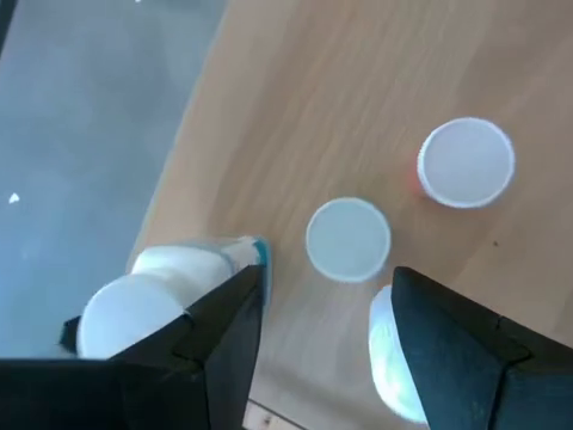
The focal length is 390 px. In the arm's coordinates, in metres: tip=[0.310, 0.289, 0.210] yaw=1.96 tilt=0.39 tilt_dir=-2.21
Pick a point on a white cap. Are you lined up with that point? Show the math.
White cap: at (349, 228)
Where the gripper would land: (340, 278)
Offset right in the picture ≈ 0.002 m
Offset up in the picture ≈ 0.016 m
Picture right, in the arm's axes = (cos(yaw), sin(yaw)) = (cos(1.96), sin(1.96)) = (-0.379, 0.925)
Picture up, in the arm's axes = (-sin(yaw), cos(yaw)) = (-0.925, -0.379)
Move = offset right * picture right + offset up * picture up = 0.002 * (-0.379, 0.925) + 0.016 * (-0.925, -0.379) = (-0.016, -0.004) m
Target = tip + move = (0.310, 0.289) + (-0.016, -0.004) = (0.294, 0.285) m
Length of the move = sqrt((-0.016)^2 + (-0.004)^2) = 0.016 m
Lined up (within 0.02 m)? 0.016 < 0.02, so yes
